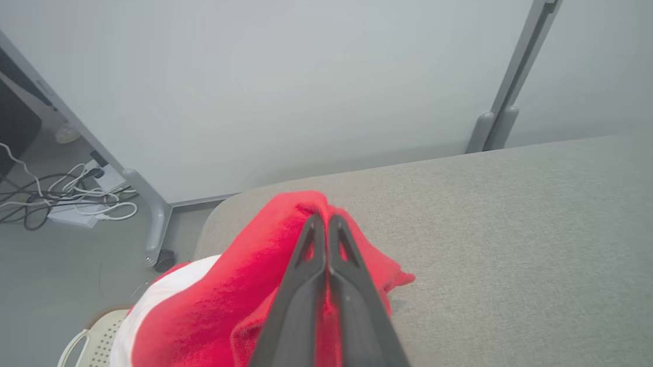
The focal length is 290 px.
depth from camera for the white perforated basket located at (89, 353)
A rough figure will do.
0.56 m
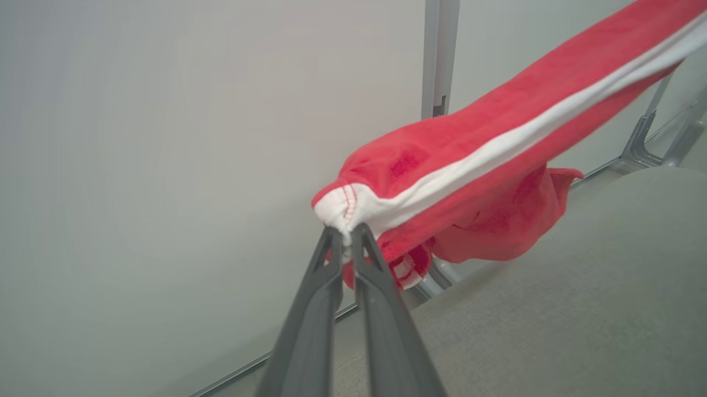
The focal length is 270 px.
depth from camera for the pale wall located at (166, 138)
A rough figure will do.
0.28 m
